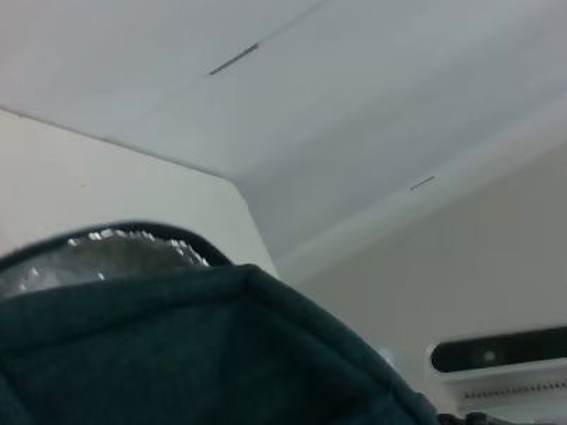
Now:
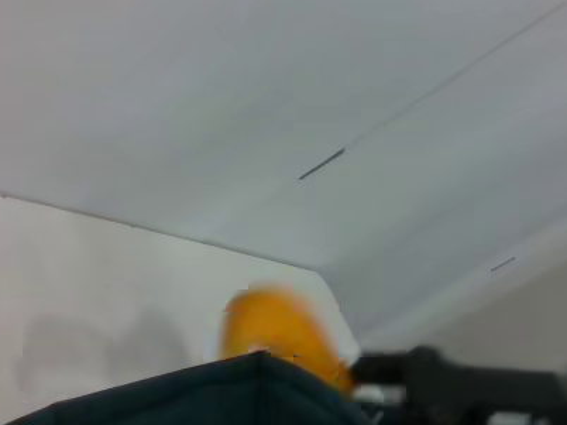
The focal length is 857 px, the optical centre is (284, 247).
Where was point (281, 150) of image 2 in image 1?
[187, 39]
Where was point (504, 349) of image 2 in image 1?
[418, 270]
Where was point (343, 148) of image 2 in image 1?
[256, 43]
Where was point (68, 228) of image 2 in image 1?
out of view
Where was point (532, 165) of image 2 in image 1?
[455, 78]
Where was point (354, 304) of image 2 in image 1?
[270, 219]
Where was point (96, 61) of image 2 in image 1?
out of view
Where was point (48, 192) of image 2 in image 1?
out of view
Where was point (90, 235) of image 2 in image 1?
out of view
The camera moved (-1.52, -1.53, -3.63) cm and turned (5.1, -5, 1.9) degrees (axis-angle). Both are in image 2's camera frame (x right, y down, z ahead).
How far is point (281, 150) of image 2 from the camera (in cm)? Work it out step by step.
In image 1: (187, 39)
Lens distortion: small
Without the rotation = (187, 39) rotated by (-5.1, 5, -1.9) degrees = (258, 121)
Disparity in y = 121 - 150 = -29 px
Pixels from centre = 121 - 247 = -126 px
Depth = (focal length * move down - pixels from centre * move ahead) / disparity = (857 * (-1.53) - (-126) * (-3.63)) / (-29) = (-1311.21 - 457.38) / (-29) = -1768.59 / (-29) = 61.0 cm
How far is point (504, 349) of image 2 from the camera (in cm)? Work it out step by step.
In image 1: (418, 270)
Lens distortion: small
Without the rotation = (418, 270) rotated by (-5.1, 5, -1.9) degrees = (499, 342)
Disparity in y = 342 - 349 = -7 px, too small to triangulate
Depth by eye ~ 144.9 cm
